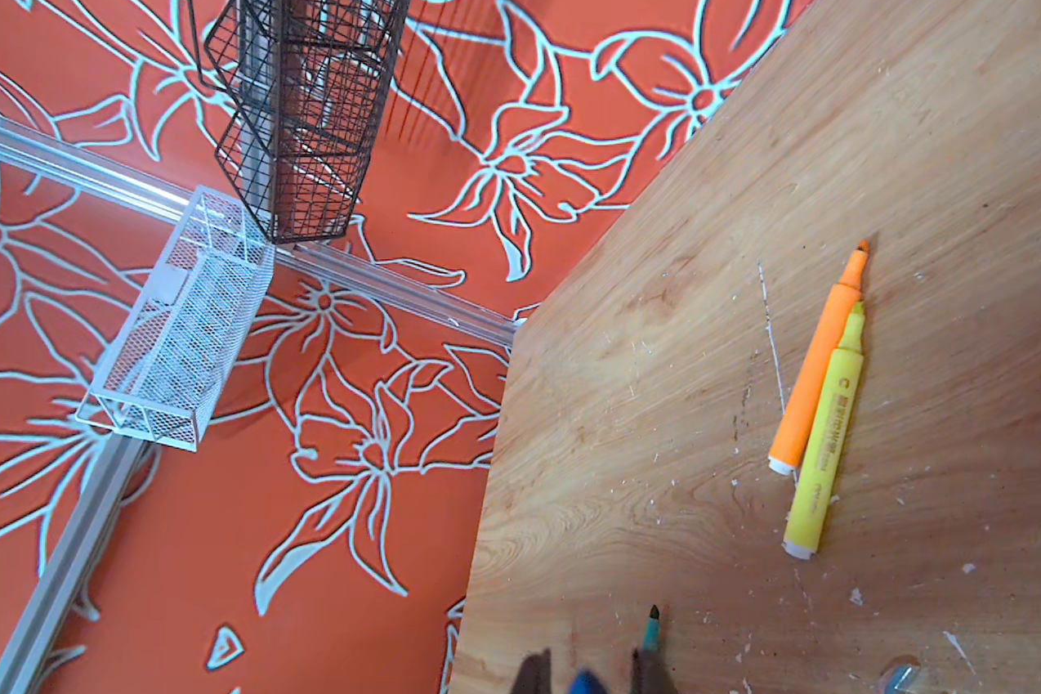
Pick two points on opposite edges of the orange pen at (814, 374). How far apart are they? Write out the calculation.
True span ≈ 12.4 cm
Edge pixels: (778, 472), (865, 240)
Apparent span = sqrt((865 - 778)^2 + (472 - 240)^2) = 248 px
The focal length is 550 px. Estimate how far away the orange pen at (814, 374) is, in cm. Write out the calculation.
Distance = focal length * true span / apparent span = 550 * 12.4 / 248 = 27.5 cm
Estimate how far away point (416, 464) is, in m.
0.803
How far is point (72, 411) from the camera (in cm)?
63.0
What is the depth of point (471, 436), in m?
0.860
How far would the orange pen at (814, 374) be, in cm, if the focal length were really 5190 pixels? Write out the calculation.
Distance = focal length * true span / apparent span = 5190 * 12.4 / 248 = 259.5 cm
